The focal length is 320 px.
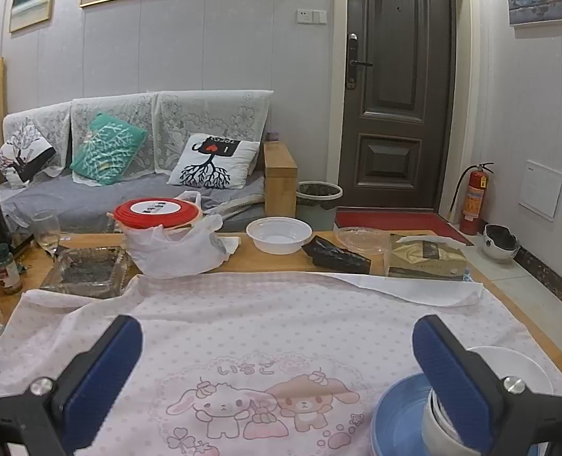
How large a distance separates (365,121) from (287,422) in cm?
207.9

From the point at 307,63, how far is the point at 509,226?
5.347ft

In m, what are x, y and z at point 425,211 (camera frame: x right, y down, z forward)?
(1.142, -0.131, 2.349)

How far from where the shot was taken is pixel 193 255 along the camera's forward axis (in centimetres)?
53.8

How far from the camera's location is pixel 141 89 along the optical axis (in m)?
1.66

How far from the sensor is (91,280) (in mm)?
531

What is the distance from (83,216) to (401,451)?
1.37 meters

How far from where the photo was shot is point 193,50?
160.6 cm

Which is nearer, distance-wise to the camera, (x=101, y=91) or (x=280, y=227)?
(x=280, y=227)

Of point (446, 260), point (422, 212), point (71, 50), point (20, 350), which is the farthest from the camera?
point (422, 212)

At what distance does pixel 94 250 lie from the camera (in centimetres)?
57.8

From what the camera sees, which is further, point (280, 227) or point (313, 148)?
point (313, 148)

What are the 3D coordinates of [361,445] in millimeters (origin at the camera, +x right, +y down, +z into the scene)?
(86, 232, 277)

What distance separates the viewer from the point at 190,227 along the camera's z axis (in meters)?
0.57

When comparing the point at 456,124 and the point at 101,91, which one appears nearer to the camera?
the point at 101,91

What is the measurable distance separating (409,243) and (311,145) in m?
1.42

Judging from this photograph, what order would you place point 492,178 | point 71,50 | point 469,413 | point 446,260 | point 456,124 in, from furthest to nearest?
point 456,124 → point 492,178 → point 71,50 → point 446,260 → point 469,413

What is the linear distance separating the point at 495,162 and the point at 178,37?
2.17m

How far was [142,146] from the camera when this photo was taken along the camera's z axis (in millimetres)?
1635

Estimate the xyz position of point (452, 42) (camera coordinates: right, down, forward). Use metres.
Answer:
(1.280, -1.368, 1.833)

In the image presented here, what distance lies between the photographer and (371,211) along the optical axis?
227.3cm

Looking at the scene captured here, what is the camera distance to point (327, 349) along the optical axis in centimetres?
42.6

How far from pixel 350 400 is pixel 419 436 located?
0.319 ft
